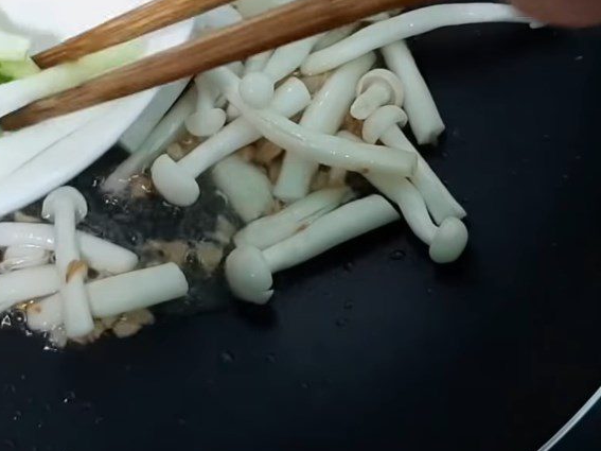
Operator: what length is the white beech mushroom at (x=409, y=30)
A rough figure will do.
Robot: It's 6 cm long.
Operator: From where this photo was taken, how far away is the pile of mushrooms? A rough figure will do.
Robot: About 40 cm.
